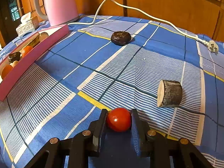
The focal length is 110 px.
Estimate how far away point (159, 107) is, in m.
0.13
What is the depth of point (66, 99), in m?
0.14
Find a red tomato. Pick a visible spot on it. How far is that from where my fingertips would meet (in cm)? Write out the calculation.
Where the fingertips would meet: pixel (120, 113), depth ≈ 12.9 cm
Red tomato: pixel (119, 119), depth ≈ 10.2 cm
Forward = object depth - fingertip depth = 10.2 - 12.9 = -2.7 cm
Right of the fingertips ≈ -0.1 cm
Down from the fingertips ≈ -0.1 cm
Total distance = √(forward² + right² + down²) = √((-2.7)² + (-0.1)² + (-0.1)²) = 2.7 cm
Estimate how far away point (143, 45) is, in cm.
22.5
